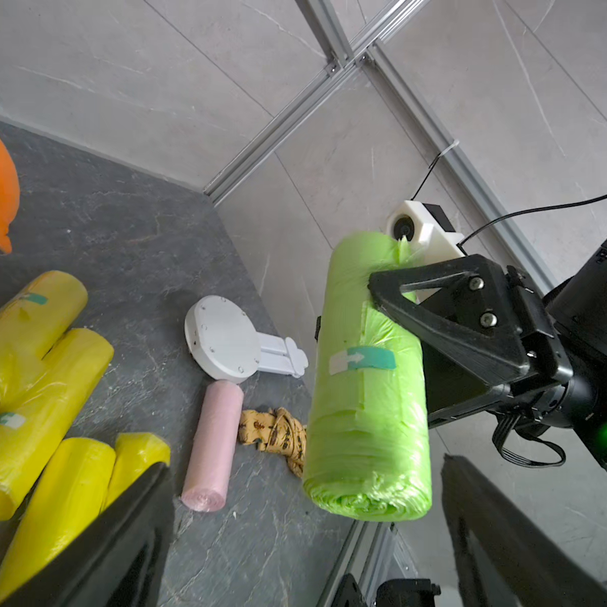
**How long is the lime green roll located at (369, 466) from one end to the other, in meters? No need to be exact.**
about 0.12 m

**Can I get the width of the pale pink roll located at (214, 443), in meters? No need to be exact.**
about 0.05 m

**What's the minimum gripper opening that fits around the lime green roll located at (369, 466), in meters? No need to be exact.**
about 0.04 m

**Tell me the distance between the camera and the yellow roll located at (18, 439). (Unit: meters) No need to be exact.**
about 0.24 m

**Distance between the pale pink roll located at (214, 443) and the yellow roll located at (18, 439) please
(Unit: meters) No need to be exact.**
about 0.19 m

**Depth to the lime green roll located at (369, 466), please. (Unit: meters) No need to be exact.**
about 0.10 m

